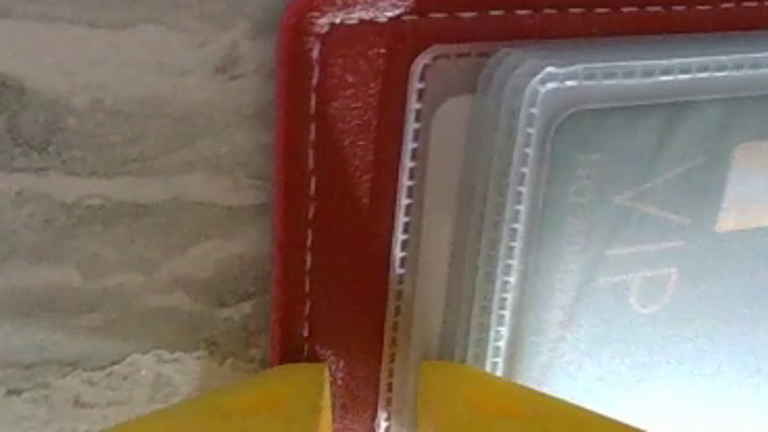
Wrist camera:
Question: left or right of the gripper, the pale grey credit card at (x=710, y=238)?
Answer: right

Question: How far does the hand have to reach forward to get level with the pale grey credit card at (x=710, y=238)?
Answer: 0.009 metres

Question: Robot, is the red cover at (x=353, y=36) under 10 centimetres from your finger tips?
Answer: yes

